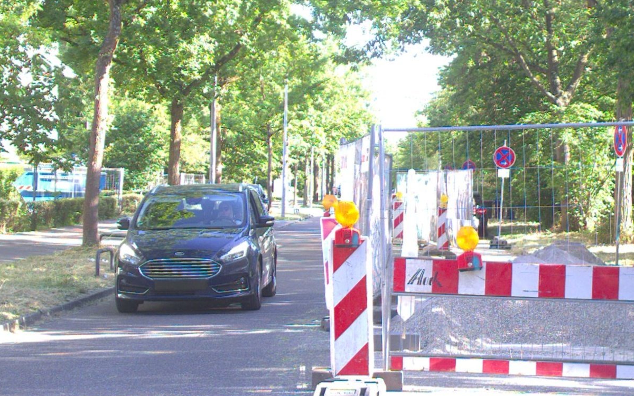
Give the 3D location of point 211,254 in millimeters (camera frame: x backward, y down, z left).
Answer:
(-23139, 720, 1345)

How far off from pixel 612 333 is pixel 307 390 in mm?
5225

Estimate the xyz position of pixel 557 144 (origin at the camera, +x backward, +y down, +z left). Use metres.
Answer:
(-57.62, -1.68, -7.68)

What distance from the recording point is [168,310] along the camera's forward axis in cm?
2323

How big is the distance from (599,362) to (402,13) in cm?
3204

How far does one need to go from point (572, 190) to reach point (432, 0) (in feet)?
25.0

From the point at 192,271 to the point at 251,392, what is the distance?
9.22 metres

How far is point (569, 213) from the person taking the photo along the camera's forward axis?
6131cm

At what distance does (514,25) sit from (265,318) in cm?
3313

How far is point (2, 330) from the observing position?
19.2m

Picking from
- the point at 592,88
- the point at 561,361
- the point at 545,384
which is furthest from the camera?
the point at 592,88

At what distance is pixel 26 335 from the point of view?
19.9m

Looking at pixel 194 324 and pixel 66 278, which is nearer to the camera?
pixel 194 324

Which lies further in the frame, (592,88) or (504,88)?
(504,88)

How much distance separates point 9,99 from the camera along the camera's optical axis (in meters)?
54.3

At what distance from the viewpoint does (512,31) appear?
58.4 metres

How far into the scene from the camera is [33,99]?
5390 centimetres

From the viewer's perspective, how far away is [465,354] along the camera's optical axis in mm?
16630

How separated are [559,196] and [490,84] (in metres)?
6.64

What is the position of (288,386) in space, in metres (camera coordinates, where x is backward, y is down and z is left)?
(-14.32, 1.48, 0.23)

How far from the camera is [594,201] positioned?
2054 inches

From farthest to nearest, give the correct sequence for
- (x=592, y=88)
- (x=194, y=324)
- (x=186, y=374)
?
(x=592, y=88), (x=194, y=324), (x=186, y=374)
